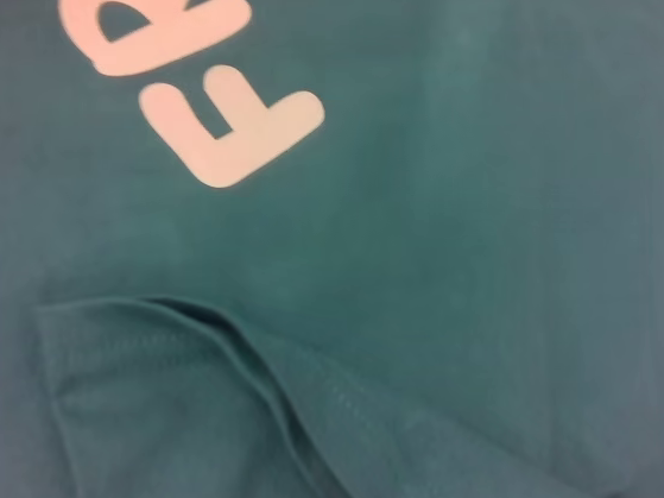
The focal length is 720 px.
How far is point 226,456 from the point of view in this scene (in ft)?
0.588

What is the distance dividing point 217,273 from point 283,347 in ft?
0.086

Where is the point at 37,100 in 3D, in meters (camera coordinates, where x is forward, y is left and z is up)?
(0.184, 0.075, 0.038)

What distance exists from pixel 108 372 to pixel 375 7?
141 mm

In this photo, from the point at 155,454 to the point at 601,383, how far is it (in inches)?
5.63

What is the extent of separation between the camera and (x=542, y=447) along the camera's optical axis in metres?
0.219

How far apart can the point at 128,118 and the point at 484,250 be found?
114mm

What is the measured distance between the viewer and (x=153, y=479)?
0.172 metres

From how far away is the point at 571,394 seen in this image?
0.229 metres

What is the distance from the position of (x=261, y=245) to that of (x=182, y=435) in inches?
2.12

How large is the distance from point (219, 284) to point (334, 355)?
38 millimetres

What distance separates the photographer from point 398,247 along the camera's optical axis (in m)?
0.216

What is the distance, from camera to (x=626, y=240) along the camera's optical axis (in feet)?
0.837

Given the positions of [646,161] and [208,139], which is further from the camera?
[646,161]

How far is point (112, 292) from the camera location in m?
0.179

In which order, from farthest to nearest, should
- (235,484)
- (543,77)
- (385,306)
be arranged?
(543,77) > (385,306) > (235,484)

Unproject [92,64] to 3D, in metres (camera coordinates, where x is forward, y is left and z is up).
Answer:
(0.192, 0.064, 0.049)

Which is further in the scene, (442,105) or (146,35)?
(442,105)

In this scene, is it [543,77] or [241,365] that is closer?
[241,365]

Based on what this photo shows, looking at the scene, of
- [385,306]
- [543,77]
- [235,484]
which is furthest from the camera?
[543,77]

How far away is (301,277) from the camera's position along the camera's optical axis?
0.201 metres

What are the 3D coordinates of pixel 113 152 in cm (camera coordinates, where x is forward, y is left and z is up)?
(18.9, 5.7, 2.5)

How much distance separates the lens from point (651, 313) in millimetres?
252
